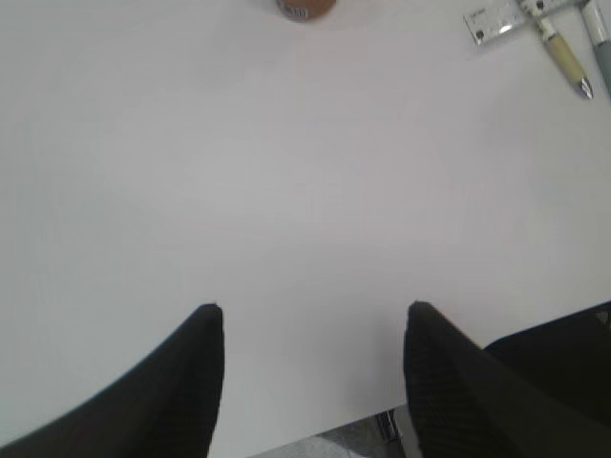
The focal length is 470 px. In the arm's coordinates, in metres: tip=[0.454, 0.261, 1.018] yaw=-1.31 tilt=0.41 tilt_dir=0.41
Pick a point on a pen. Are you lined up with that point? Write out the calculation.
Pen: pixel (603, 54)
Going straight down, the gripper lands at: (330, 264)
Gap right in the image ≈ 0.204 m
Gap up in the image ≈ 0.160 m
Image right, in the arm's axes = (cos(yaw), sin(yaw)) = (cos(-1.31), sin(-1.31)) = (0.258, -0.966)
Image up, in the arm's axes = (-sin(yaw), cos(yaw)) = (0.966, 0.258)
Move = gap right × image right + gap up × image up = 0.204 × (0.258, -0.966) + 0.160 × (0.966, 0.258) = (0.207, -0.156) m
Target = tip + move = (0.454, 0.261) + (0.207, -0.156) = (0.661, 0.105) m
Distance to move = √(0.207² + (-0.156)²) = 0.259 m
Lined up (within 0.02 m)? 0.259 ≥ 0.02, so no
